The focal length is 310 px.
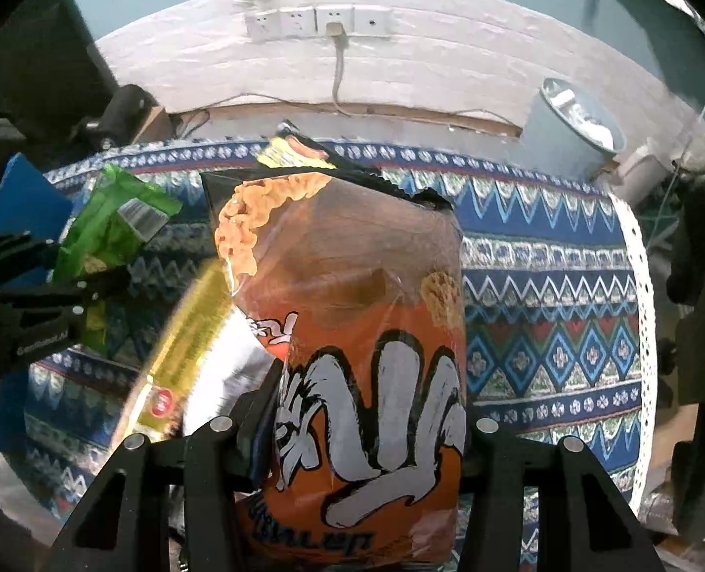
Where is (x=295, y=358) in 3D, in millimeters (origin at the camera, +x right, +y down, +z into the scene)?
(-14, 18, 76)

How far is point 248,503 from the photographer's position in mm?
61

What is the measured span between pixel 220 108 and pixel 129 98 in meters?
0.307

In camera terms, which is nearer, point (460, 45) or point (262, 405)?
point (262, 405)

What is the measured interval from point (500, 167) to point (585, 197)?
9.8 cm

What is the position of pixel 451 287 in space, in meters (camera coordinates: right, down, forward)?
(0.029, 0.000, 0.087)

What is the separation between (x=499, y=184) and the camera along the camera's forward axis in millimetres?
223

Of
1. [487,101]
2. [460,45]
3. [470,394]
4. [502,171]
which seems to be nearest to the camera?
[470,394]

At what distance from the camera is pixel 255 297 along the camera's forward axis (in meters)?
0.086

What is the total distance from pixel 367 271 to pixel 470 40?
0.753m

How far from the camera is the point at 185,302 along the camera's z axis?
172 mm

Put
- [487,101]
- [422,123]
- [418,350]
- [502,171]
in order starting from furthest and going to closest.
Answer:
1. [422,123]
2. [487,101]
3. [502,171]
4. [418,350]

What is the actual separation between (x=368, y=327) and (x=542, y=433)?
201mm

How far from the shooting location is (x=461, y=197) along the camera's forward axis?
0.226 metres

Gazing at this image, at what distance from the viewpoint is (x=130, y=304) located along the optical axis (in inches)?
8.16

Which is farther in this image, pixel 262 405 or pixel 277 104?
pixel 277 104

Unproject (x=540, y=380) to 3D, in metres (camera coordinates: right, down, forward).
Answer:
(0.142, 0.071, 0.192)

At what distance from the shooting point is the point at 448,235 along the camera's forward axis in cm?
9.4

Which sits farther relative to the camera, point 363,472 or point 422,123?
point 422,123

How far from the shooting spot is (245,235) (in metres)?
0.085

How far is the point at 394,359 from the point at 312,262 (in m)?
0.034

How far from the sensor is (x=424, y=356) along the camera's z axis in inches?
2.89

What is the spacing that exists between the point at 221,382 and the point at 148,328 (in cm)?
11.8
